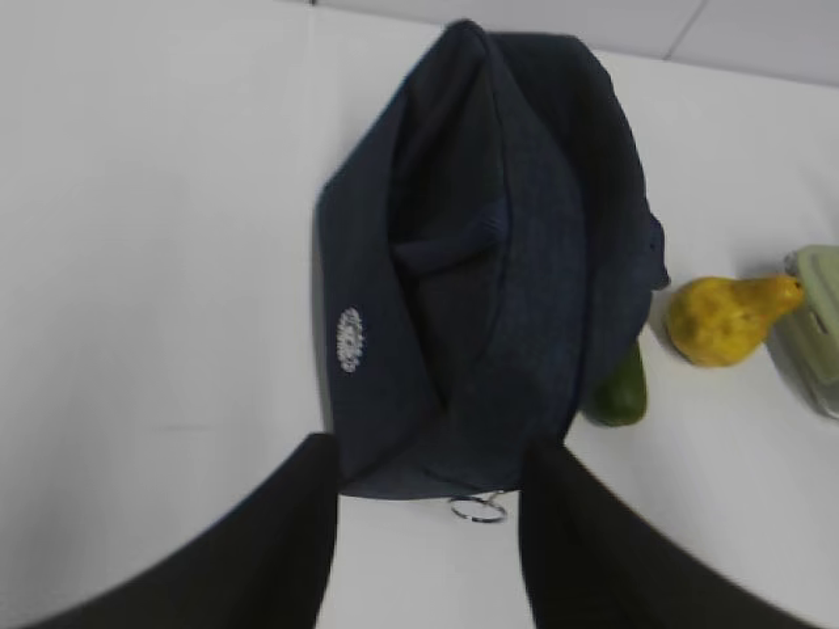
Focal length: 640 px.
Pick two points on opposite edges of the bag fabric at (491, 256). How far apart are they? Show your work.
Physical size ≈ 21.2 cm
Edges: (476, 27), (508, 488)
Apparent size = √((508 − 476)² + (488 − 27)²) = 462 px
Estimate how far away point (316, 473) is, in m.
0.10
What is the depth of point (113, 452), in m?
0.33
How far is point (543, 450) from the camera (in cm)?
10.8
